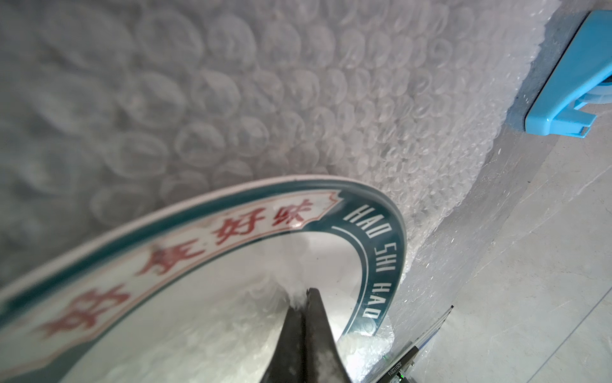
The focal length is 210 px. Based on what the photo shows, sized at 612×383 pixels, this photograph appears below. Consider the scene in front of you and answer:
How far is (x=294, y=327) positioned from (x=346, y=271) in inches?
1.44

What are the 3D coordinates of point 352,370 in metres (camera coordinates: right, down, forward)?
(0.036, 0.130, 0.161)

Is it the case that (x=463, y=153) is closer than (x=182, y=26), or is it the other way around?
(x=182, y=26)

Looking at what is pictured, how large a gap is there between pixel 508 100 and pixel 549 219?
1.827ft

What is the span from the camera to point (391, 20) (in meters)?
0.064

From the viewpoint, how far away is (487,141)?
0.145 metres

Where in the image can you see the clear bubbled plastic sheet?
[297, 99]

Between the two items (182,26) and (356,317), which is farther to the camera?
(356,317)

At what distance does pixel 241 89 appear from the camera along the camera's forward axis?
0.050 m

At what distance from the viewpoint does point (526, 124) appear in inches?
7.97

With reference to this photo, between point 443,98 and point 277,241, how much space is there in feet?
0.301

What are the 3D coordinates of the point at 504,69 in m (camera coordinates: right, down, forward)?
(0.111, -0.060, 0.118)

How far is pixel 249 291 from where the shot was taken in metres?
0.078

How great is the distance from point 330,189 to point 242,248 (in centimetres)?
3.3

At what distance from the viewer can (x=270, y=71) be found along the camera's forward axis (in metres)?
0.052

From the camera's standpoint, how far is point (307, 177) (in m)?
0.069

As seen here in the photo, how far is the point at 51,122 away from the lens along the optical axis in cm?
3.6

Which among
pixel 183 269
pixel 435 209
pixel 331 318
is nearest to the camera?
pixel 183 269
